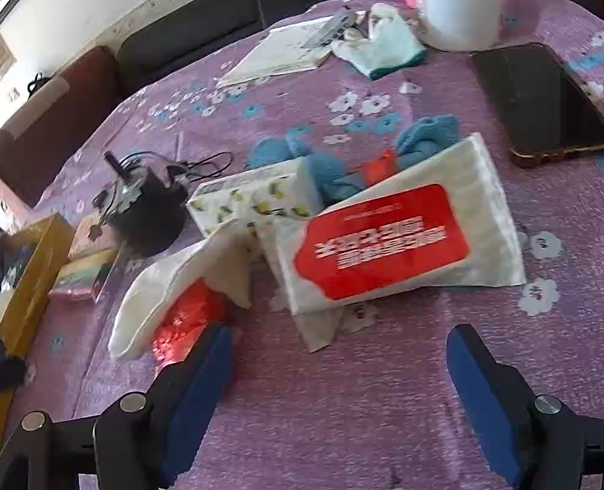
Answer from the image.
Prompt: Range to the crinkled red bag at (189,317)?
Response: The crinkled red bag at (189,317) sits 18.3 cm from the camera.

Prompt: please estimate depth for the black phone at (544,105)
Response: The camera sees the black phone at (544,105) at a depth of 20.8 cm.

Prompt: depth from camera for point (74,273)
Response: From where the picture was taken, point (74,273) is about 30.4 cm away.

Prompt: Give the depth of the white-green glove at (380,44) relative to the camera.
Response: Looking through the camera, the white-green glove at (380,44) is about 32.3 cm away.

